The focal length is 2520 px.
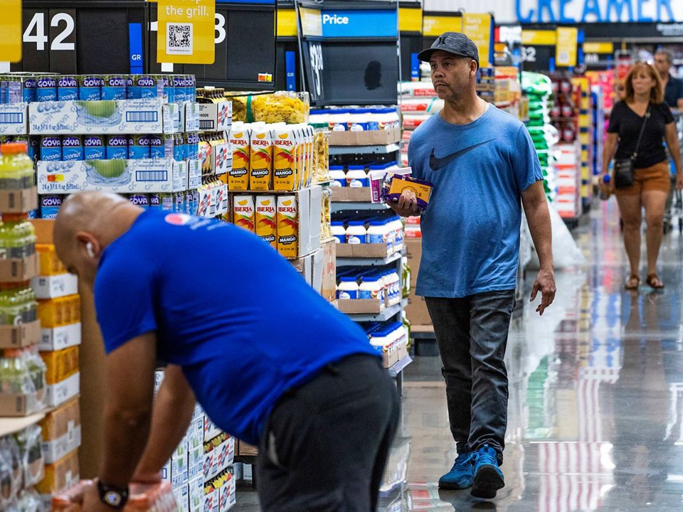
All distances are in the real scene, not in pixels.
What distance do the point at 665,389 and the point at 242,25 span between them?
421 cm

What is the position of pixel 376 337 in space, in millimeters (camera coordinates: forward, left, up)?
(14507, -199, -469)

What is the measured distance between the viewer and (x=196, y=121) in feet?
32.4

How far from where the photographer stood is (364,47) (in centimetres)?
1659

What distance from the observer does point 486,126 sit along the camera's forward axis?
1122 centimetres

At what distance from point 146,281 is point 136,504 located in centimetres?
61

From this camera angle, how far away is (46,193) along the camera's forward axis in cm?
965

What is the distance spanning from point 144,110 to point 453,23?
49.3ft

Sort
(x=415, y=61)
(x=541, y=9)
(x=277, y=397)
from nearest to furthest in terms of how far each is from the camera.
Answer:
(x=277, y=397)
(x=415, y=61)
(x=541, y=9)

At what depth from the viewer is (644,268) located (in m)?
26.7

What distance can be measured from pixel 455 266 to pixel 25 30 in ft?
7.38

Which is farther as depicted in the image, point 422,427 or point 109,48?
point 422,427

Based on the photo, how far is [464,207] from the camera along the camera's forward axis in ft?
36.6

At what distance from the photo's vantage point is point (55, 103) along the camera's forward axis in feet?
30.9

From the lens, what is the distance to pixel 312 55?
16222 millimetres

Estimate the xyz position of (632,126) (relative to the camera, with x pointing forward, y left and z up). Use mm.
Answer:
(22583, -2613, 1158)

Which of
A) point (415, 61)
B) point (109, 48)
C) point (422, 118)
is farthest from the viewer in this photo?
point (415, 61)

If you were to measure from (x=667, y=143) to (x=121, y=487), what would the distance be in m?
17.3

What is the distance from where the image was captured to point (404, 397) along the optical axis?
611 inches

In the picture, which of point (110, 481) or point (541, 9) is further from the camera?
point (541, 9)

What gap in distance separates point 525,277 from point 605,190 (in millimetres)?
2722

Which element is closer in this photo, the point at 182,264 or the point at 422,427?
the point at 182,264

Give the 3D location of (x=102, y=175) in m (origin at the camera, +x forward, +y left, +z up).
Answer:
(9.49, 0.90, 0.30)
